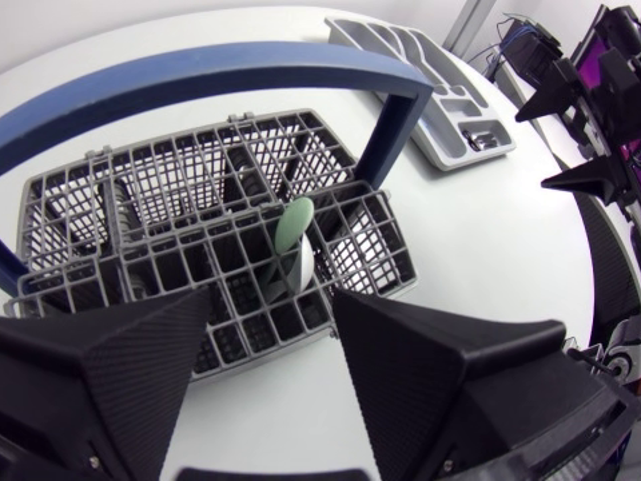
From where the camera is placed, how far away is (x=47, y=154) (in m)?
0.243

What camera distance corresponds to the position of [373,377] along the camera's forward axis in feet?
0.274

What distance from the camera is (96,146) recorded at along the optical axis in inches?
10.65

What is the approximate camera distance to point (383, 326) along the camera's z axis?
7.9 cm

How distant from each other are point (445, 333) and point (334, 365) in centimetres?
21.7

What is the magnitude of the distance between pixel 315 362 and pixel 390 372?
194 millimetres

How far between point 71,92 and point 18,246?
12.3 cm

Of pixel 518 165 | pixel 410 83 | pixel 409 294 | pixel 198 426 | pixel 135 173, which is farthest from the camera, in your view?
pixel 518 165

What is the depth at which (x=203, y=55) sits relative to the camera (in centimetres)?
6.5

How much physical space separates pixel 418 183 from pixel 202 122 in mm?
292

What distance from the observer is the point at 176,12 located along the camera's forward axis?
0.445m

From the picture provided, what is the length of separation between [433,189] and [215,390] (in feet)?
1.167

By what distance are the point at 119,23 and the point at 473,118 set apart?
70.3 cm

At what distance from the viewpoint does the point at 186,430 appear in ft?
0.632

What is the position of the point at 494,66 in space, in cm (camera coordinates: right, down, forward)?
(83.8, -75.6, 105.1)

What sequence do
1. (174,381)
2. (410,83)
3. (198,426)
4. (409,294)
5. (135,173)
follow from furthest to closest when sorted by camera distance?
(409,294) → (198,426) → (135,173) → (410,83) → (174,381)

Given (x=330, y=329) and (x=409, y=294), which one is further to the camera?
(x=409, y=294)

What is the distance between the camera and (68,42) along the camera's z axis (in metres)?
0.335

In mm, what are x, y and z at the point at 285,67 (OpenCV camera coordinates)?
(-8, -48, 74)

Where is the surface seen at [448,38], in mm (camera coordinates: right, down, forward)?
(419, -594, 714)

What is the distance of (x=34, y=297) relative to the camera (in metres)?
0.094

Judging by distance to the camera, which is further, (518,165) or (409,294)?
(518,165)

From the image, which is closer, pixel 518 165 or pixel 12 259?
pixel 12 259
